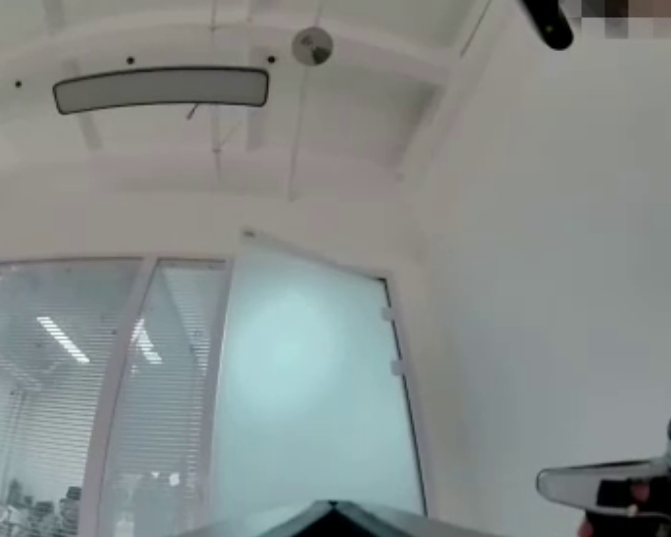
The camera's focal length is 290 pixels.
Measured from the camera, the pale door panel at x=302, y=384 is 1.24 m away.
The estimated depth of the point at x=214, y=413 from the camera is 1.04 m.
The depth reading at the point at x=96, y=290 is 1.33 m.
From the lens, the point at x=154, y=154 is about 2.34 m away.
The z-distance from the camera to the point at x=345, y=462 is 1.03 m.
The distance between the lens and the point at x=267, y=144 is 2.64 m.
